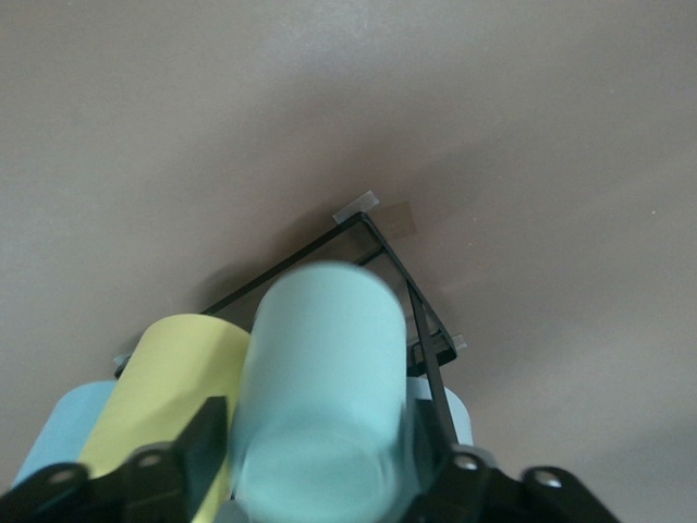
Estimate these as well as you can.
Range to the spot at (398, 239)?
28.5 cm.

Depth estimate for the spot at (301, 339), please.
15.0 cm.

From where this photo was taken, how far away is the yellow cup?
19.1 cm.

